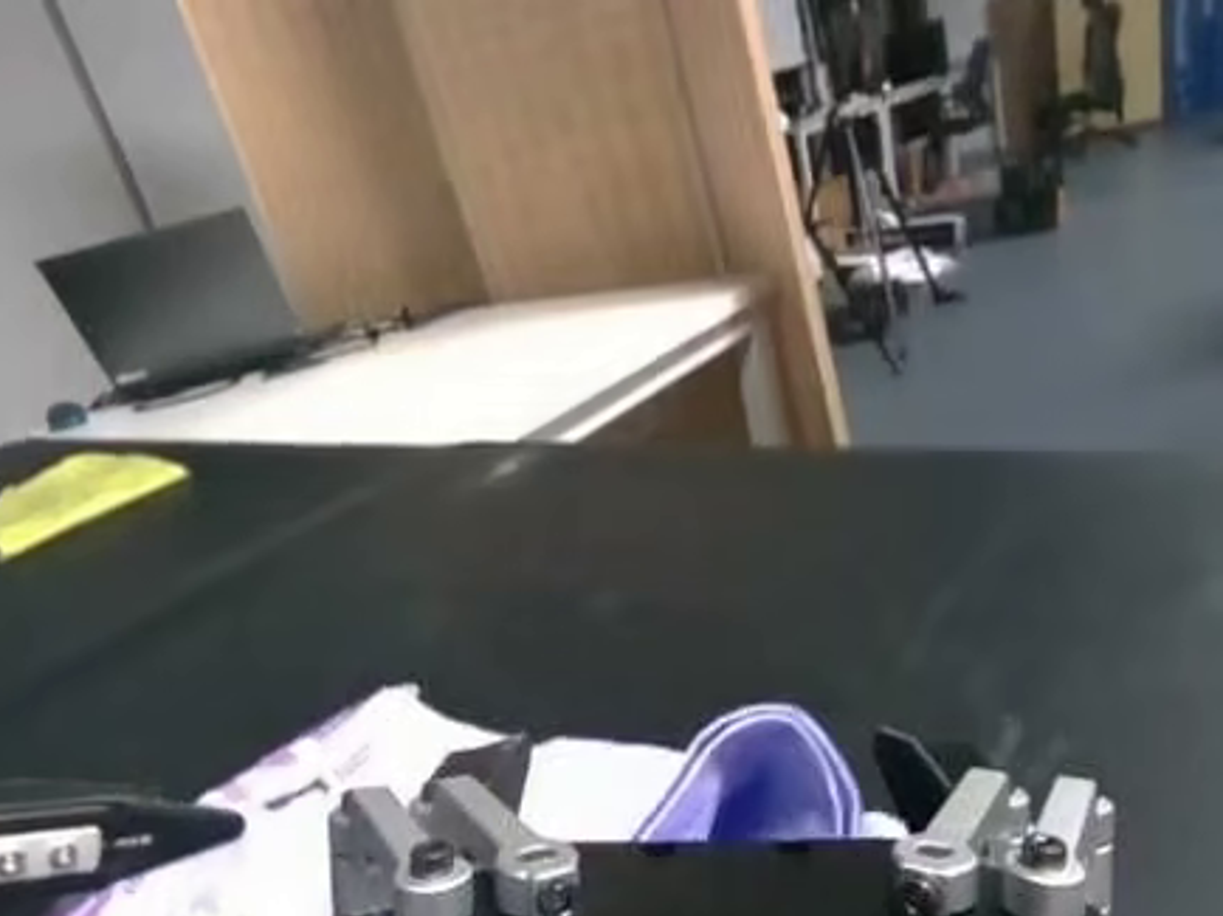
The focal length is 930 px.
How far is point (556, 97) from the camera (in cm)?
156.9
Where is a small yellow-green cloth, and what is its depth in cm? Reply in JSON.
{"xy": [88, 483], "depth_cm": 105.9}
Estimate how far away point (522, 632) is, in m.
0.492
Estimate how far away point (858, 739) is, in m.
0.349
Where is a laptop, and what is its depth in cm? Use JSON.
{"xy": [170, 297], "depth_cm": 158.0}
